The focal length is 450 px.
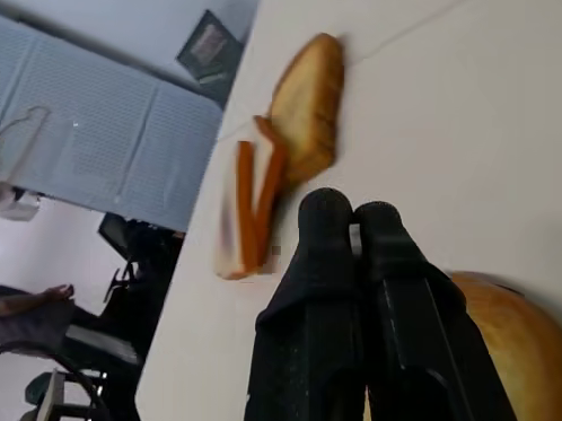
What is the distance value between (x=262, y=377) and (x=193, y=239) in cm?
57.1

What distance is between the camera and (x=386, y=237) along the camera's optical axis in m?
0.081

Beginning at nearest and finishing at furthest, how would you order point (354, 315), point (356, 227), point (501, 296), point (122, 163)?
point (354, 315) → point (356, 227) → point (501, 296) → point (122, 163)

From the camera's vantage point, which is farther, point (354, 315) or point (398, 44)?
point (398, 44)

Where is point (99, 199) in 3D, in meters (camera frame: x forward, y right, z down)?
(1.422, -0.573, -0.036)

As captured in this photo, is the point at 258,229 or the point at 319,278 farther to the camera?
the point at 258,229

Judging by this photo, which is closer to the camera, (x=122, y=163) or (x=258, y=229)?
(x=258, y=229)

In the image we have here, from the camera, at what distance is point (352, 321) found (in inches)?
2.46

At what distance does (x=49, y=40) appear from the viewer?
1.328m

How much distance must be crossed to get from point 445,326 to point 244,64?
0.661 metres

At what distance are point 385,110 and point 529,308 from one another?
0.168 m

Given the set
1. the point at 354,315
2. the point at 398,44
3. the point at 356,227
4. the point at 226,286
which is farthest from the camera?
the point at 226,286

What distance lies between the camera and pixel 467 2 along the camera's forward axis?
0.755 feet

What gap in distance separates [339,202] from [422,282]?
3.0cm

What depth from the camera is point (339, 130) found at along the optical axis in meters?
0.318

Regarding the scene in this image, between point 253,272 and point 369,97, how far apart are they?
159 millimetres

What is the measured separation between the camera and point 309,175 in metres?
0.328

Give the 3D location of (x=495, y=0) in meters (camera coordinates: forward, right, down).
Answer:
(0.210, 0.108, -0.105)

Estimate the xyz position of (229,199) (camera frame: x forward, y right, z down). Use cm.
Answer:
(38.1, -4.3, -1.0)

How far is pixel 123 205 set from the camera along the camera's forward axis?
56.87 inches

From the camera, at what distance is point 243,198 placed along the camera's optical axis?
1.173ft

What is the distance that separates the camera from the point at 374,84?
0.294 meters
